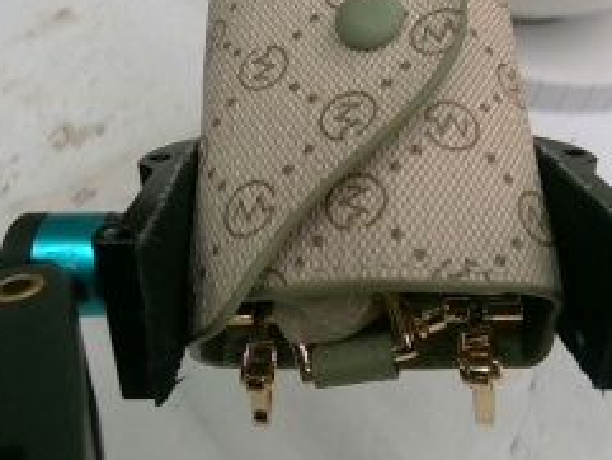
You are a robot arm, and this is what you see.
I'm checking: point [504, 39] further than 7 centimeters from the camera?
Answer: yes
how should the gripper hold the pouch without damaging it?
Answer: squeeze it gently by the sides and keep clear of the metal clips hanging out of the open end.
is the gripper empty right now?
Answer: no, it's holding a pouch between its jaws.
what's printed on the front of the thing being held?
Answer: circled zigzag logos and diagonal dotted lines
